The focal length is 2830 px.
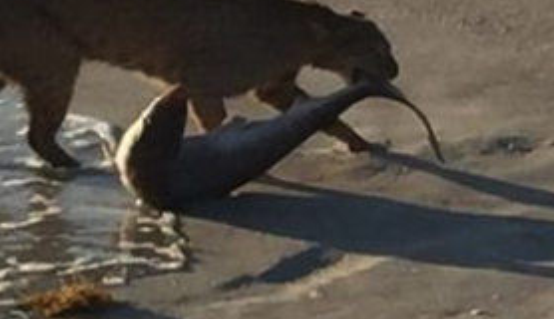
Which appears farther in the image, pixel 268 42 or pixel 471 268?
pixel 268 42

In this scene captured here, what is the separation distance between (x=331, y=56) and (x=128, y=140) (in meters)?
1.21

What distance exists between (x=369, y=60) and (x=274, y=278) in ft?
6.34

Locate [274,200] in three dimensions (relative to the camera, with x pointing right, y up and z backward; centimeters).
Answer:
(-1, -14, -970)

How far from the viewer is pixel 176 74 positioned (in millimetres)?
10422

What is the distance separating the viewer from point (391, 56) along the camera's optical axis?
10.7 m

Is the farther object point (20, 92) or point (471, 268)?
point (20, 92)

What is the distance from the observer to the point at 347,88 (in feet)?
32.7

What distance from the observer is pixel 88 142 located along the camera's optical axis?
10506 millimetres

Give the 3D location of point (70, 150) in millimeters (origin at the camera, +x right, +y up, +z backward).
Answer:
(-757, 33, -10386)

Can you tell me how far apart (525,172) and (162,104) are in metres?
1.29

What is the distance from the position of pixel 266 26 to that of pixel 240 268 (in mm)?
1702

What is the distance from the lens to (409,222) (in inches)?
366

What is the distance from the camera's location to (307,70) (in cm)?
1138

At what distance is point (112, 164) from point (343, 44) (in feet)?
3.31

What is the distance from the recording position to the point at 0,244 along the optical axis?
9.30 metres

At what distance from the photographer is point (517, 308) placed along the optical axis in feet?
26.9

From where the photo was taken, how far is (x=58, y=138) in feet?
34.4

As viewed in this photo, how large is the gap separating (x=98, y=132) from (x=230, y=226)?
4.56ft

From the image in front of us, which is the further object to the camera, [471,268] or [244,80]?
[244,80]

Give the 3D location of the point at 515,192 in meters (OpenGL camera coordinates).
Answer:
(0.80, -0.11, -9.58)
